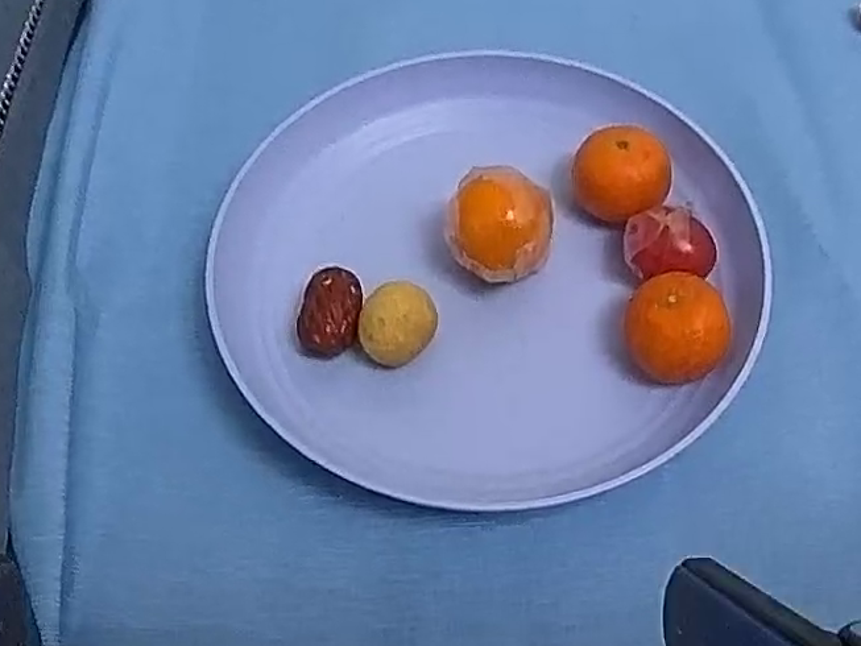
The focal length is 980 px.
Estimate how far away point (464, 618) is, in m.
0.295
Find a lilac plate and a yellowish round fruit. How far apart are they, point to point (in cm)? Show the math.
Lilac plate: pixel (330, 411), depth ≈ 33.5 cm
Yellowish round fruit: pixel (396, 322), depth ≈ 33.1 cm
Difference across the image ≈ 3.8 cm
Depth difference = 33.5 − 33.1 = 0.4 cm
Total distance = √(difference across the image² + depth difference²) = √(3.8² + 0.4²) = 3.8 cm
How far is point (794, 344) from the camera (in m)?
0.329
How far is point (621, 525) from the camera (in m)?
0.303
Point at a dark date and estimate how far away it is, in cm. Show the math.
Position in the image: (330, 313)
Edge pixels: (320, 357), (337, 267)
Apparent size = √((337 − 320)² + (357 − 267)²) = 92 px
Physical size ≈ 3.3 cm
Distance = focal length × physical size ÷ apparent size = 980 × 3.3 ÷ 92 = 35.2 cm
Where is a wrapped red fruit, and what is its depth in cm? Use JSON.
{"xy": [669, 243], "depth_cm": 33.3}
